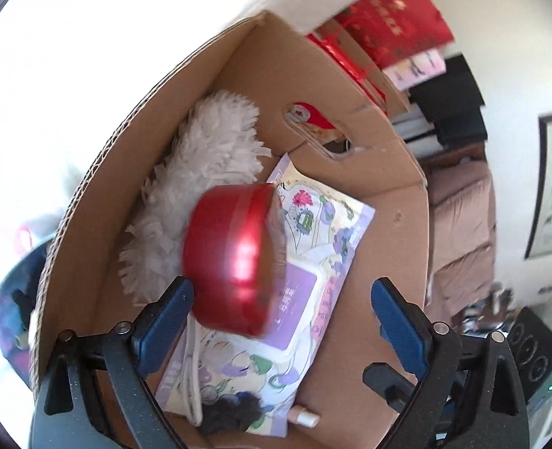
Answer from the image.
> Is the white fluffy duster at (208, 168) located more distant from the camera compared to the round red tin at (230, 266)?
yes
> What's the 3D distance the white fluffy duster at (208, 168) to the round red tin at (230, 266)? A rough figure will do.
8 centimeters
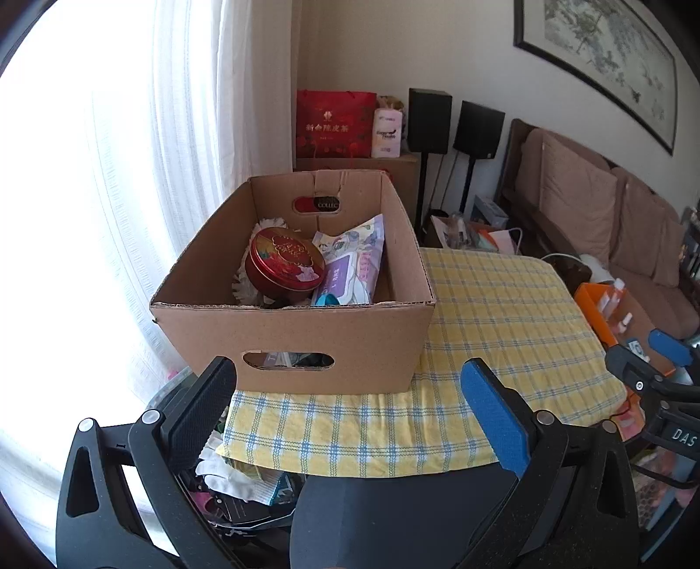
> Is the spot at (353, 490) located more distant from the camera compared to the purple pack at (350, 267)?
no
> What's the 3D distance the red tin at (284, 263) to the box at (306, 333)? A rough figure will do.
16 centimeters
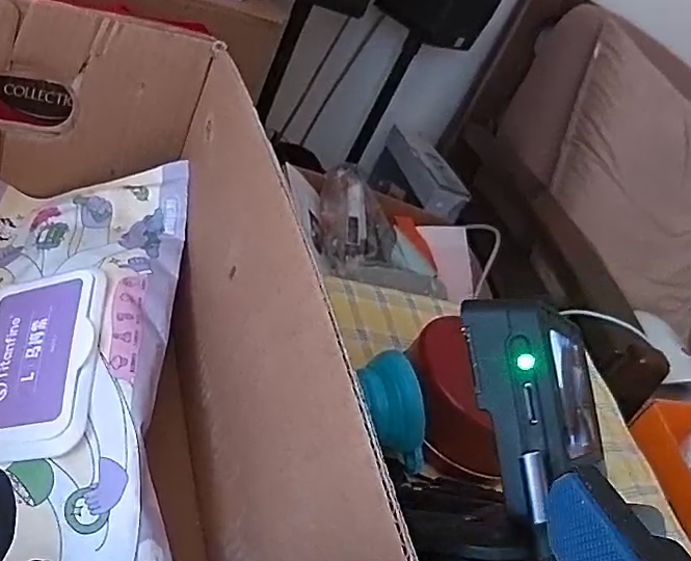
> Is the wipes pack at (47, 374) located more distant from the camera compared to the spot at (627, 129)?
no
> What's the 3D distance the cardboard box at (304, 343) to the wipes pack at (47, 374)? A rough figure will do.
12 centimeters
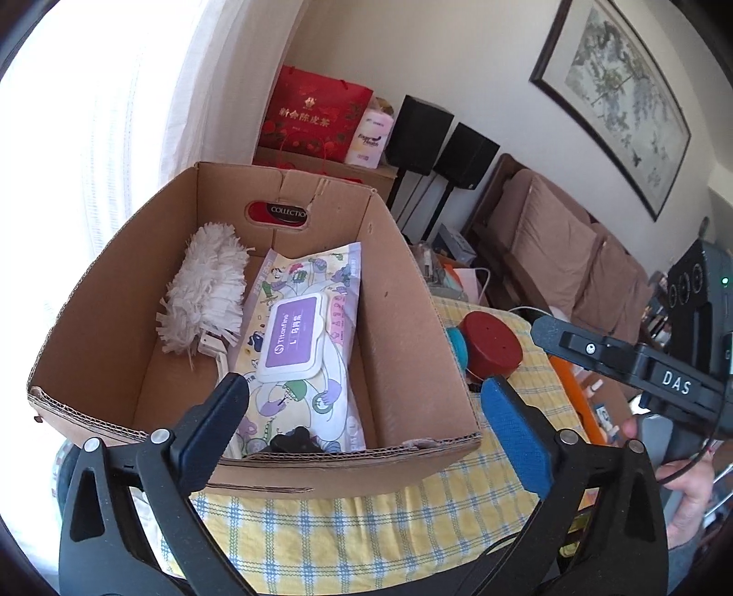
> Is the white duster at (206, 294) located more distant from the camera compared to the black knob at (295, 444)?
yes
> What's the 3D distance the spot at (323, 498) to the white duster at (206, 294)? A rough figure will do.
22 centimeters
